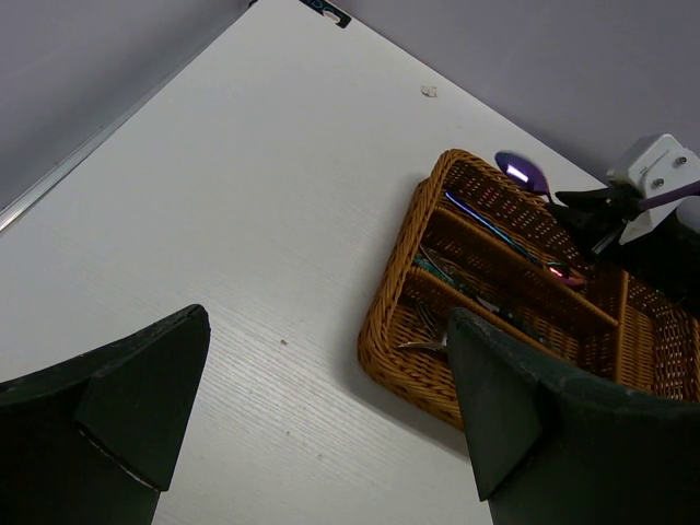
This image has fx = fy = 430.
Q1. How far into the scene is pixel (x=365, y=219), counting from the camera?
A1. about 491 mm

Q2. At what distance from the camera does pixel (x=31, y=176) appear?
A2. about 399 mm

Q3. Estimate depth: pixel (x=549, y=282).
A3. about 475 mm

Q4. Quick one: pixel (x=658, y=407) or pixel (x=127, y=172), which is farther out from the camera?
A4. pixel (x=127, y=172)

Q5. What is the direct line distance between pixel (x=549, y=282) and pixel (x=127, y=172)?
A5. about 458 mm

